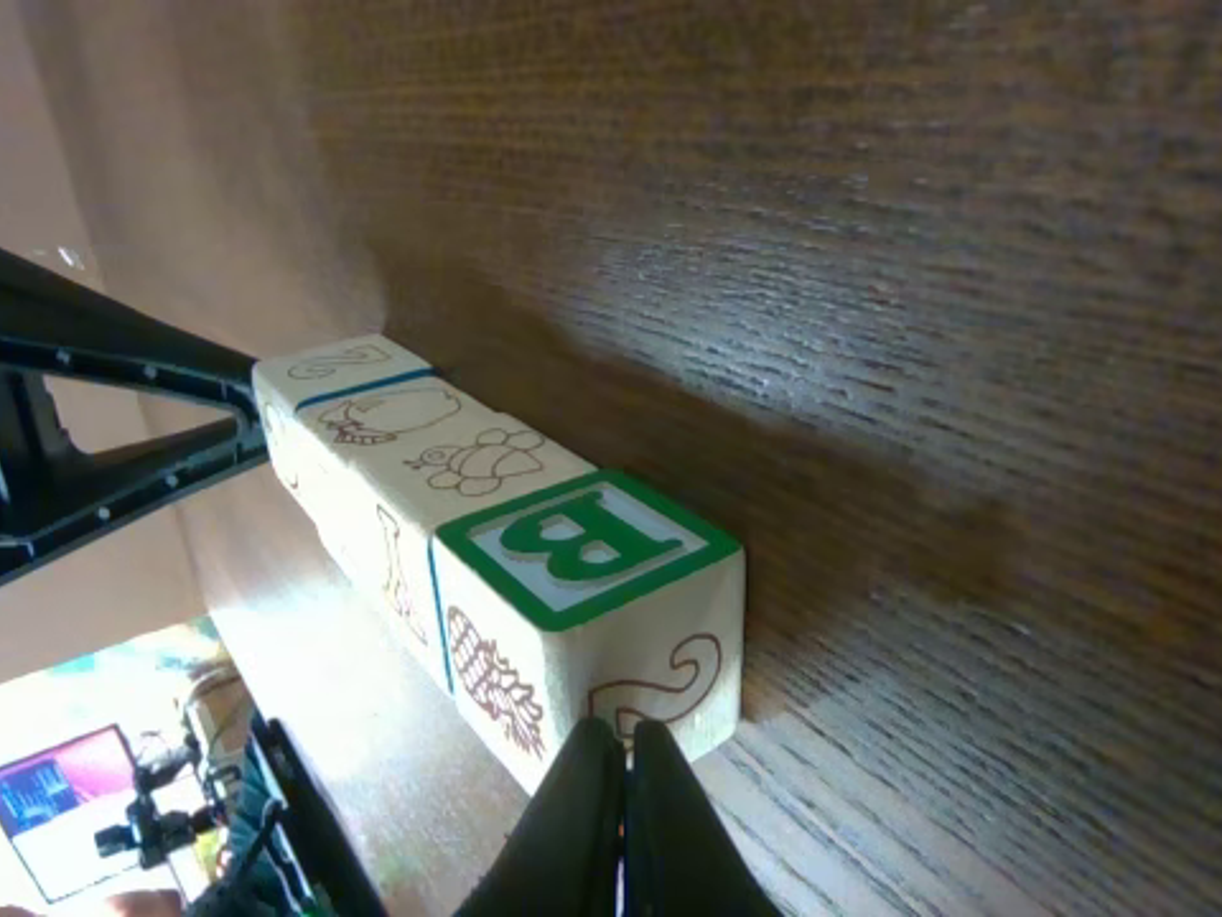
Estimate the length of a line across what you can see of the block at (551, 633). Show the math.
Actual size: about 4.0 cm
Edges: (449, 654), (740, 595)
Size in the image = sqrt((740 - 449)^2 + (654 - 595)^2) = 297 px
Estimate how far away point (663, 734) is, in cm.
8.6
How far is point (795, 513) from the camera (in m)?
0.09
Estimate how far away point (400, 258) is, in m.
0.17
